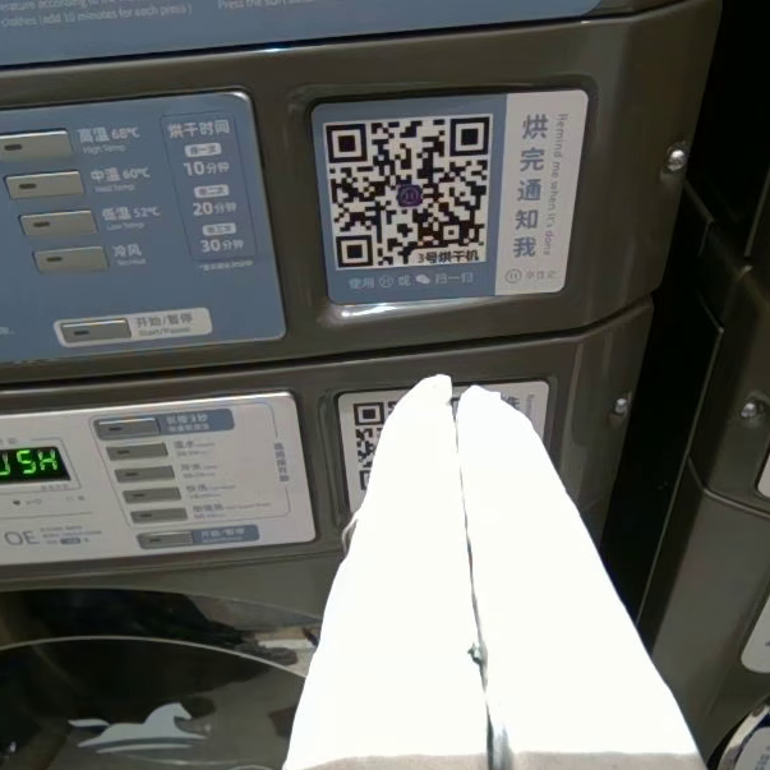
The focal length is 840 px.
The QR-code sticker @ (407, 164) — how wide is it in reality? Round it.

around 0.06 meters

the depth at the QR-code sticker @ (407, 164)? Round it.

around 0.31 meters

